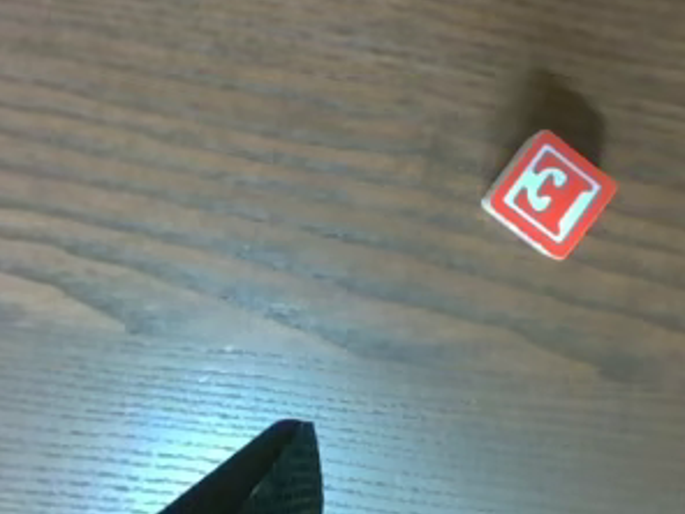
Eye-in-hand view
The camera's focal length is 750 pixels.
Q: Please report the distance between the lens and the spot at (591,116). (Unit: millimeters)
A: About 247 millimetres
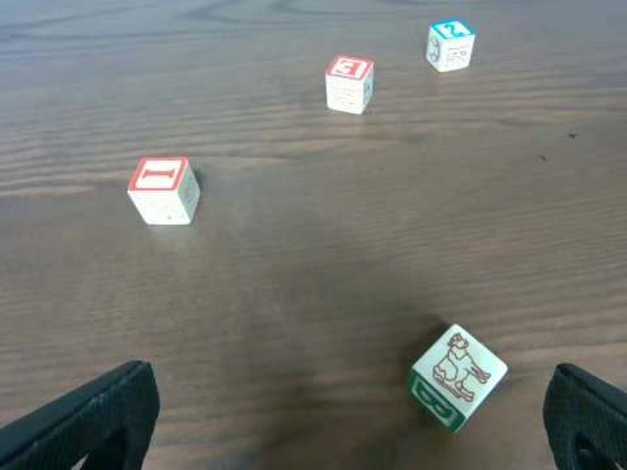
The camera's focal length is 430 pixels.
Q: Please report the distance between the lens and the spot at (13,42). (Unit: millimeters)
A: About 445 millimetres
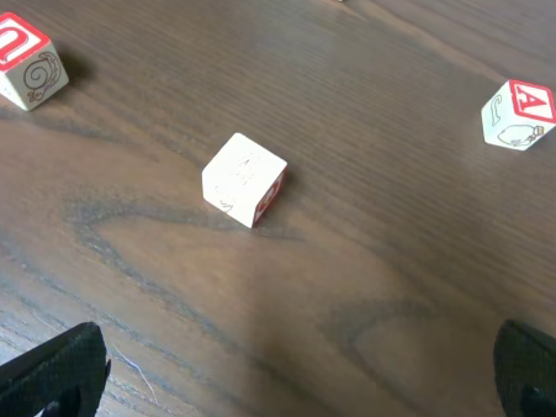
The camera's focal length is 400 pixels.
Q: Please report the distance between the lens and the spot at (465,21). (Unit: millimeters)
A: About 306 millimetres
